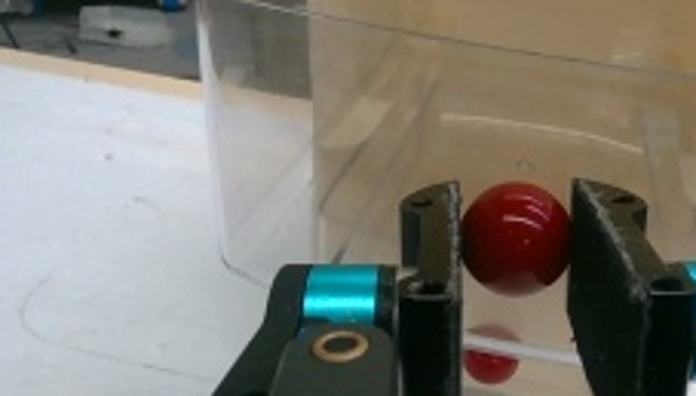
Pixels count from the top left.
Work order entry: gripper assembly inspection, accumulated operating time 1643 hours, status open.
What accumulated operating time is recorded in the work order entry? 1643 hours
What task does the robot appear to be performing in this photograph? The gripper appears to be holding a glossy red ball at a clear plastic container.
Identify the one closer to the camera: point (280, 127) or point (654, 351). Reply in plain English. Of point (280, 127) and point (654, 351), the shallower in depth is point (654, 351).
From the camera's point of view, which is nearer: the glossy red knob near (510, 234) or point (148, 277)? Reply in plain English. Of the glossy red knob near (510, 234) and point (148, 277), nearest the camera position is the glossy red knob near (510, 234).
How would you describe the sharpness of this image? Somewhat soft and low in resolution
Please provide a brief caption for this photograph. Robotic gripper with a shiny red sphere
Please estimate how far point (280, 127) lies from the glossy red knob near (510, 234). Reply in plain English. As the crow flies, point (280, 127) to the glossy red knob near (510, 234) is 5.0 centimetres.
